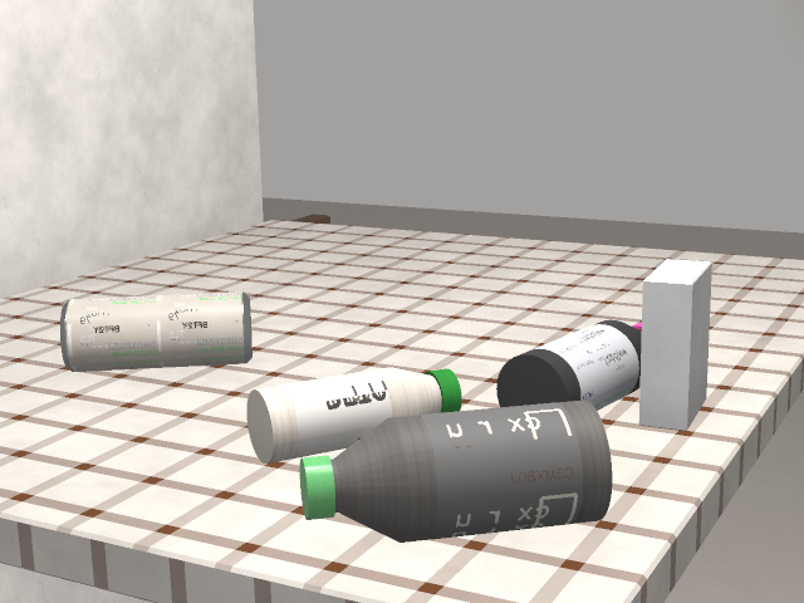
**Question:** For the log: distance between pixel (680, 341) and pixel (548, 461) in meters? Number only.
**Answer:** 0.187

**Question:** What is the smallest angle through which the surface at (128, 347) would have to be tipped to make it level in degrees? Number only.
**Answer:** 82

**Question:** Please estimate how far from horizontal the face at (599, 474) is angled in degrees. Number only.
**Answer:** 81

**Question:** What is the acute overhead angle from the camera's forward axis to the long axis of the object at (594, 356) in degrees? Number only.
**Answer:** 40

